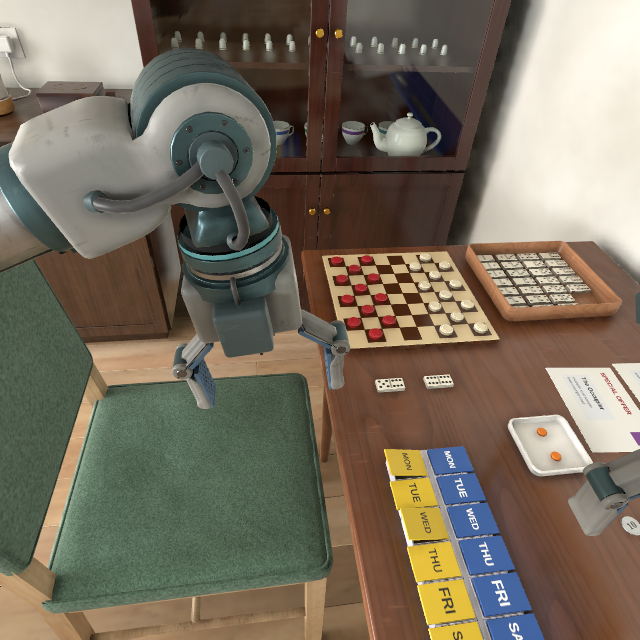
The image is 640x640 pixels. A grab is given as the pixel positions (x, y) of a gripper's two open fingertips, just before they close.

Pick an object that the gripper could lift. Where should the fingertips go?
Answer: [[383, 376], [389, 397]]

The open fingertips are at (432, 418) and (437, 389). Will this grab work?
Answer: No

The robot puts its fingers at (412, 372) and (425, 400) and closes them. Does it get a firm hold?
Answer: No

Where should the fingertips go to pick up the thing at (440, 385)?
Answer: [[434, 372], [443, 393]]

